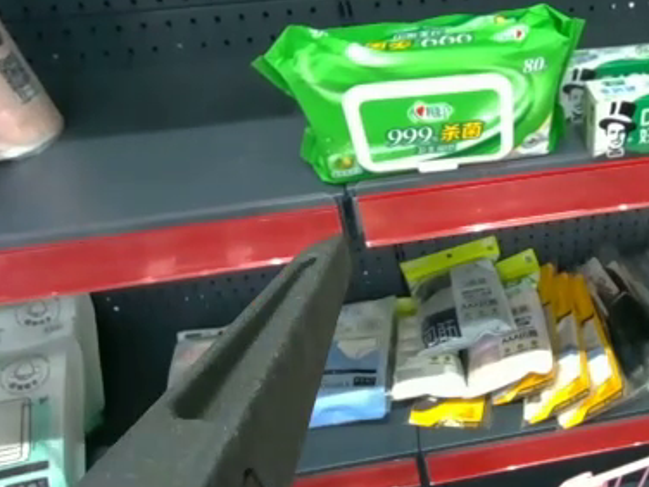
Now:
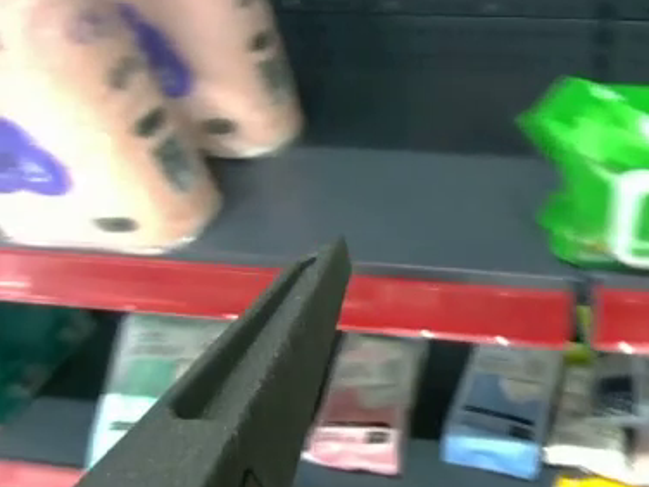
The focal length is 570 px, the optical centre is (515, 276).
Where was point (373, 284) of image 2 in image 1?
[158, 235]
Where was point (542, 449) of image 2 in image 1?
[388, 390]
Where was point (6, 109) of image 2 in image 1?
out of view
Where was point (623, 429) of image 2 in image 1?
[455, 353]
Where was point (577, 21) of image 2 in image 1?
out of view
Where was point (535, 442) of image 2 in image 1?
[380, 385]
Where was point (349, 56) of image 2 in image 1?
[102, 57]
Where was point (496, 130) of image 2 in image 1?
[260, 99]
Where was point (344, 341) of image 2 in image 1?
[173, 348]
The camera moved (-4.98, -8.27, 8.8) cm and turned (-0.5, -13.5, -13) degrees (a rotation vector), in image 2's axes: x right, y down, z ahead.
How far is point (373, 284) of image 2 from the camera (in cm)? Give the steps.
Match in image 1: (158, 235)
Lens distortion: small
With the camera's turn undone = (158, 235) rotated by (0.5, 13.5, 13) degrees = (339, 178)
Disparity in y = 178 - 284 = -106 px
Pixels from centre = 178 - 276 = -98 px
Depth = (focal length * move down - pixels from centre * move ahead) / disparity = (570 * (-8.27) - (-98) * 8.8) / (-106) = (-4713.9 - (-862.4)) / (-106) = -3851.5 / (-106) = 36.3 cm
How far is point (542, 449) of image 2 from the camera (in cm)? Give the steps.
Match in image 1: (388, 390)
Lens distortion: small
With the camera's turn undone = (388, 390) rotated by (0.5, 13.5, 13) degrees = (502, 366)
Disparity in y = 366 - 449 = -83 px
Pixels from centre = 366 - 276 = 90 px
Depth = (focal length * move down - pixels from centre * move ahead) / disparity = (570 * (-8.27) - 90 * 8.8) / (-83) = (-4713.9 - 792) / (-83) = -5505.9 / (-83) = 66.3 cm
